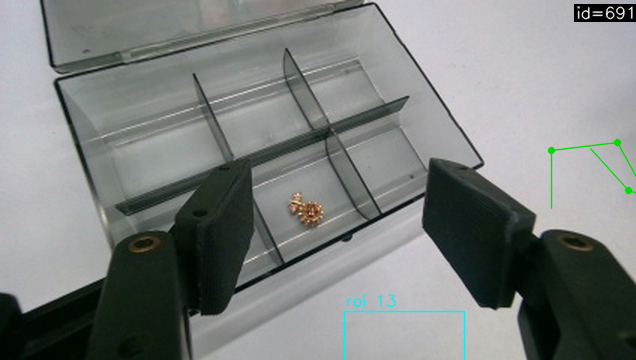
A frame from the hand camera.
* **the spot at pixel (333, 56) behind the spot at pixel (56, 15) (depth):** 2.2 inches
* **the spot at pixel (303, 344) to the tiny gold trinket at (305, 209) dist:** 2.8 inches
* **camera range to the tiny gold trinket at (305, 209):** 7.5 inches
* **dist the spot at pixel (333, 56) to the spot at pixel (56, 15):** 6.6 inches
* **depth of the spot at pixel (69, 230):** 6.5 inches
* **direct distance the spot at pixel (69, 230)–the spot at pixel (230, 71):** 4.9 inches
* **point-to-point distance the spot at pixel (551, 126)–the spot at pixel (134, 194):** 12.0 inches
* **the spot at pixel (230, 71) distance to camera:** 8.1 inches
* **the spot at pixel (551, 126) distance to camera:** 10.2 inches
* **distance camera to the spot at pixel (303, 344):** 6.7 inches
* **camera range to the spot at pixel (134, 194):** 7.0 inches
